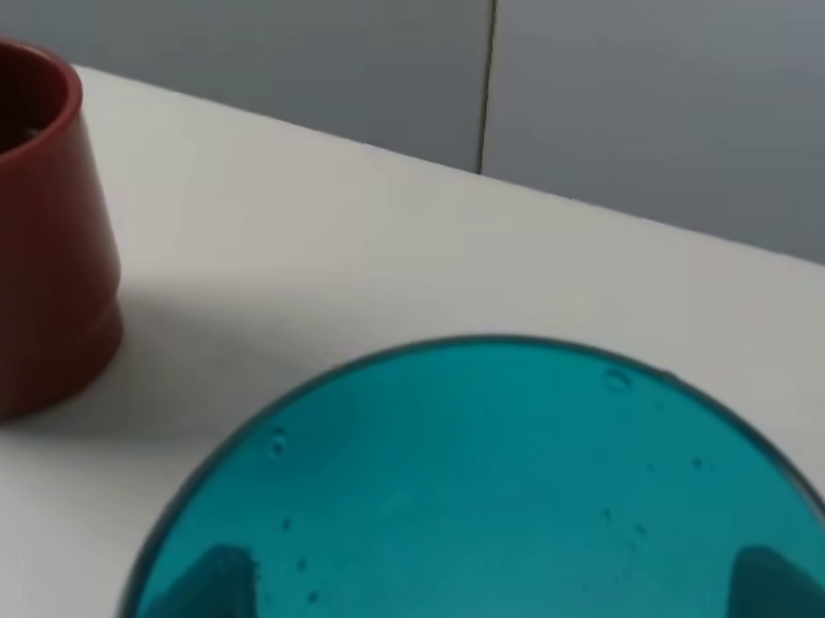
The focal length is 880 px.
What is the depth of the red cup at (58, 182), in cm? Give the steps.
Physical size ≈ 9.9 cm
Endpoints: (58, 58), (58, 400)
Apparent size = 400 - 58 = 342 px
Distance = focal length * physical size / apparent size = 880 * 9.9 / 342 = 25.5 cm
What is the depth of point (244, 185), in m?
0.36
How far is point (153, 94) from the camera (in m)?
0.40
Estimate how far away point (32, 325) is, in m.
0.24
